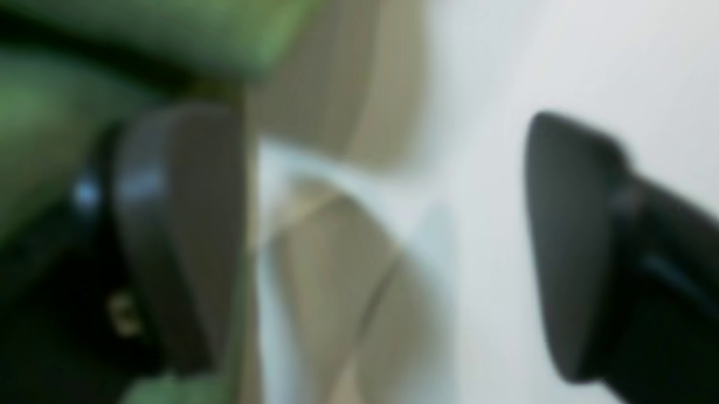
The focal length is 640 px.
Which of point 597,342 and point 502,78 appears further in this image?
point 502,78

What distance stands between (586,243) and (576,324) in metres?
0.012

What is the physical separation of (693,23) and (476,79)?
53 millimetres

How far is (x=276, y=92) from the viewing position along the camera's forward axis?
129mm

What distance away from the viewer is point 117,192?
79mm

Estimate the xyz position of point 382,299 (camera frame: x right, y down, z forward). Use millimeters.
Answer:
(5, 21, 137)

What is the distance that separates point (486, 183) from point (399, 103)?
26 millimetres

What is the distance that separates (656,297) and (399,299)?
0.068 metres

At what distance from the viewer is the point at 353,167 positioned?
0.133m

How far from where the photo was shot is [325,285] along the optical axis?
0.441ft

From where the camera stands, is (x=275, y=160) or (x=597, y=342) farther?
(x=275, y=160)

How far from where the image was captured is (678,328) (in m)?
0.072

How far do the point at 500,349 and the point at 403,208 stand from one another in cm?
3.9

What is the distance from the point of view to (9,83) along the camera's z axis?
4.48 inches

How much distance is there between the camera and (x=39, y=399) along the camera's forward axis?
0.074 meters

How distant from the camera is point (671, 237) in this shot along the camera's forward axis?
74mm

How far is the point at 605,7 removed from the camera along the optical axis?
0.139m

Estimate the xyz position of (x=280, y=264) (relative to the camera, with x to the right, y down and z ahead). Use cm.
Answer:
(-1.6, 1.3, 13.2)

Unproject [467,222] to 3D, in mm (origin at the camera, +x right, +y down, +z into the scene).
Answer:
(24, 4, 139)

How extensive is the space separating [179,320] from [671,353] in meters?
0.062
